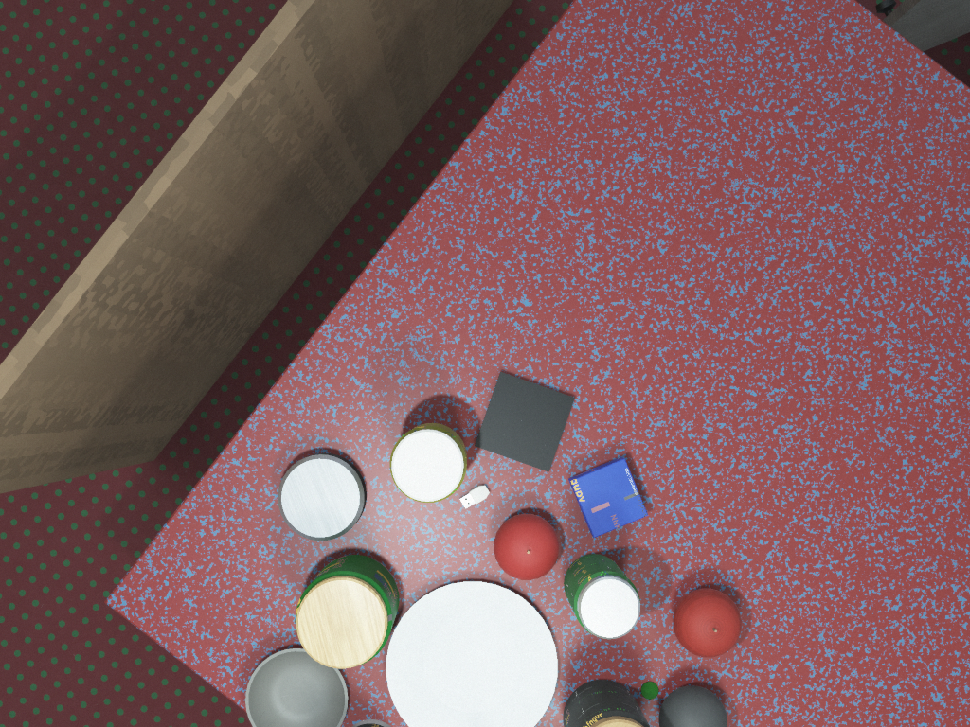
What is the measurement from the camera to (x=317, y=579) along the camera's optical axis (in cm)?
108.1

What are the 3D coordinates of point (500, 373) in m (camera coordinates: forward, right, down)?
(1.193, 0.016, 0.010)

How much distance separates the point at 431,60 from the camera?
171.7cm

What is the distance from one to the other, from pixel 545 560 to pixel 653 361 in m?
0.23

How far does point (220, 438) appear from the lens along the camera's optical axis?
1932 millimetres

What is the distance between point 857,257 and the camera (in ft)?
3.97

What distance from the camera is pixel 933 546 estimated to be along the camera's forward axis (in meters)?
1.20

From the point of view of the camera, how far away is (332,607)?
1062 mm

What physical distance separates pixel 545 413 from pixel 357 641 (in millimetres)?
296

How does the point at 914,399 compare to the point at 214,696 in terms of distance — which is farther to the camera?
the point at 214,696

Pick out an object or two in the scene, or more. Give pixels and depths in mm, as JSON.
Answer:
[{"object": "bowl", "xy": [296, 692], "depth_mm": 1187}, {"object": "box", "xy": [608, 497], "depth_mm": 1170}]

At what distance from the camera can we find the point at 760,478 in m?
1.20

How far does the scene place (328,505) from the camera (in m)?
1.16

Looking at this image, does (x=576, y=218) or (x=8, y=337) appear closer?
(x=576, y=218)

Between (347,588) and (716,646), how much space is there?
36.2cm

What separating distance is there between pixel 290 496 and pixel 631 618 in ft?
1.16

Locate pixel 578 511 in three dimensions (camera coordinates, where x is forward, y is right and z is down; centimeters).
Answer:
(119.9, 9.5, 15.0)
